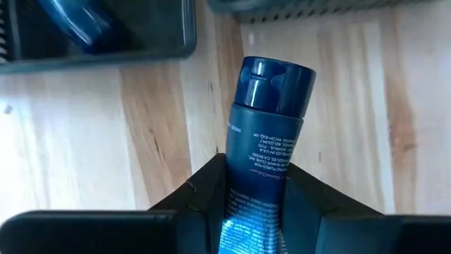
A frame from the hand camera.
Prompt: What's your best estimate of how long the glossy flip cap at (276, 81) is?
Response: Around 25 millimeters.

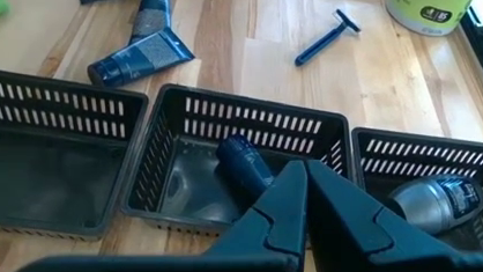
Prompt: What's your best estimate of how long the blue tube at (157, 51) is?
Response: Around 97 millimeters.

